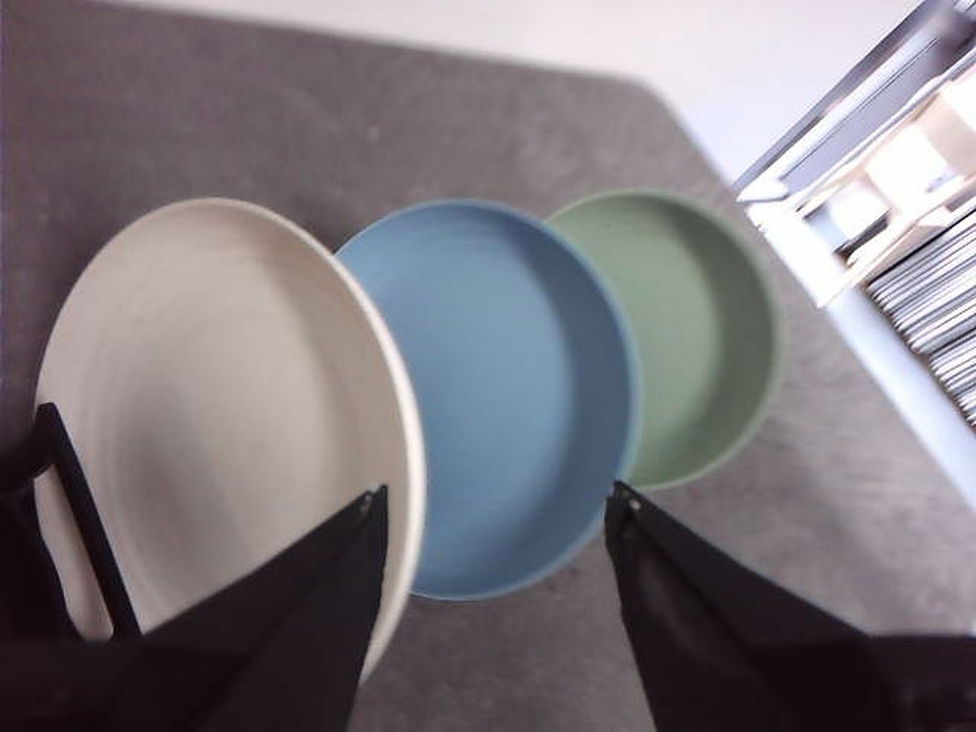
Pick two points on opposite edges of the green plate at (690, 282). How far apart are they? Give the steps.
True span ≈ 18.1 cm
Opposite edges: (641, 191), (724, 461)
Span in the image = √((724 - 641)² + (461 - 191)²) = 282 px
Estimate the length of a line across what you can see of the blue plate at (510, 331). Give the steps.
True span ≈ 18.8 cm
Opposite edges: (463, 200), (547, 572)
Span in the image = √((547 - 463)² + (572 - 200)²) = 381 px
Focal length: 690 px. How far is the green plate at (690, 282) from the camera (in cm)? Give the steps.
Distance from the camera = focal length · true span / span in the image = 690 · 18.1 / 282 = 44.3 cm
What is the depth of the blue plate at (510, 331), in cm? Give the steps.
Distance from the camera = focal length · true span / span in the image = 690 · 18.8 / 381 = 34.0 cm
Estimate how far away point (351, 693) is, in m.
0.110
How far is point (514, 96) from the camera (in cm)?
79.3
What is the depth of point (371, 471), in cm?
25.0
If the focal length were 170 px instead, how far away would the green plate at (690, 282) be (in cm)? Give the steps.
Distance from the camera = focal length · true span / span in the image = 170 · 18.1 / 282 = 10.9 cm
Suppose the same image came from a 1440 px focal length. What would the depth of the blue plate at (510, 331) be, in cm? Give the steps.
Distance from the camera = focal length · true span / span in the image = 1440 · 18.8 / 381 = 71.1 cm
